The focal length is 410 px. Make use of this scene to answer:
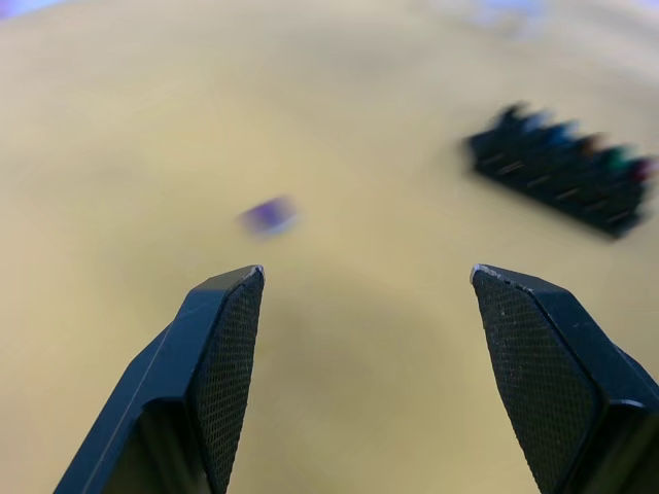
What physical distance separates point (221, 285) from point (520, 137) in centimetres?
21.6

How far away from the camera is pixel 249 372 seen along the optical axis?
0.086 meters

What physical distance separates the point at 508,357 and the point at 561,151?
19.2 cm

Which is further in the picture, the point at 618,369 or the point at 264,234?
the point at 264,234

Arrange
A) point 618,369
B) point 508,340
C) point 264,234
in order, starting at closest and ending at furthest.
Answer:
point 618,369 < point 508,340 < point 264,234

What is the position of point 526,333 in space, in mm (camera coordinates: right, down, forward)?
(37, 16, 75)

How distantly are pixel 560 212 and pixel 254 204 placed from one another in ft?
0.580

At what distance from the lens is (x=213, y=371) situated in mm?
65

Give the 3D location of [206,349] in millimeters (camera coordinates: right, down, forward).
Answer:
(-19, 16, 63)

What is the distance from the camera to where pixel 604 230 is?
9.01 inches

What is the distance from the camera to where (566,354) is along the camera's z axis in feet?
0.205

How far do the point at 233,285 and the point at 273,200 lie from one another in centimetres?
14.2

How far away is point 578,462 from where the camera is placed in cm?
6.0

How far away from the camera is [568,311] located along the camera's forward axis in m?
0.069

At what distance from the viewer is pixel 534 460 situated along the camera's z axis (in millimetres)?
72

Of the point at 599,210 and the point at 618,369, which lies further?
the point at 599,210

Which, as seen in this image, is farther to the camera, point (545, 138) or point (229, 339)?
point (545, 138)

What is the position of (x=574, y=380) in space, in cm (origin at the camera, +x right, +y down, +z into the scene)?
(3.7, 2.0, 6.1)

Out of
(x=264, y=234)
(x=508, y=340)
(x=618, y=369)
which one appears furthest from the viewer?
(x=264, y=234)

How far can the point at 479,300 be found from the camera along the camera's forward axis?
10.0 cm

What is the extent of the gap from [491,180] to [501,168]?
11 mm

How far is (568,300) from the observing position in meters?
0.072

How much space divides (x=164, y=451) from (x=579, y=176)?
244 mm
